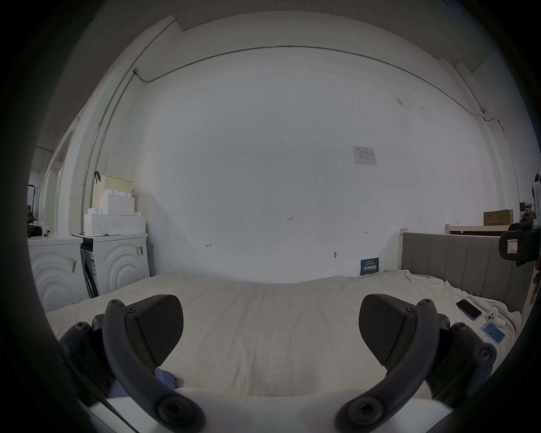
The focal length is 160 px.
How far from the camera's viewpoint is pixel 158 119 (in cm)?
131.2

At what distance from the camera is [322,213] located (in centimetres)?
114.7

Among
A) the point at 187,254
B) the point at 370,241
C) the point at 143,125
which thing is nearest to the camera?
the point at 370,241

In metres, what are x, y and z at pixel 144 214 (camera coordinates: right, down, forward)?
(-1.248, -0.020, 1.265)

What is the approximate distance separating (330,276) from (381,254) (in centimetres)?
48.0

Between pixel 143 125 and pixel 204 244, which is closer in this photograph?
pixel 204 244

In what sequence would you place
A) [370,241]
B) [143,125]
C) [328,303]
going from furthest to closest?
[143,125] > [370,241] > [328,303]

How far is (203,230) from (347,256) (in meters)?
1.15

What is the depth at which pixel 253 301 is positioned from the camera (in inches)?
30.46

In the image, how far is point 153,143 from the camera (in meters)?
1.30

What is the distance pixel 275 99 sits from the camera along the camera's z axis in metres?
1.21

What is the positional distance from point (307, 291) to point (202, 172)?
47.01 inches

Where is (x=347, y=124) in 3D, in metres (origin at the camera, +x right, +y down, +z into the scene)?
(0.676, -0.817, 1.153)

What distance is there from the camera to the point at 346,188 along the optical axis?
3.742ft

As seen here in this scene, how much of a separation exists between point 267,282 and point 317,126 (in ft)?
4.35

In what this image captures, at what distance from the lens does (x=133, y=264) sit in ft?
3.02

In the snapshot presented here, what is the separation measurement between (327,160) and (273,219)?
0.63 meters

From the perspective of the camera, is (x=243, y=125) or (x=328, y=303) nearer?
(x=328, y=303)

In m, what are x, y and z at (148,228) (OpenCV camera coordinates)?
(-1.185, 0.114, 1.256)

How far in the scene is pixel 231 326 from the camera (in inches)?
20.84

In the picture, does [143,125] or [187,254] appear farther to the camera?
[143,125]

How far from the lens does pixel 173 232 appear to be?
1231 mm

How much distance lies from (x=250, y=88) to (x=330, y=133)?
897mm
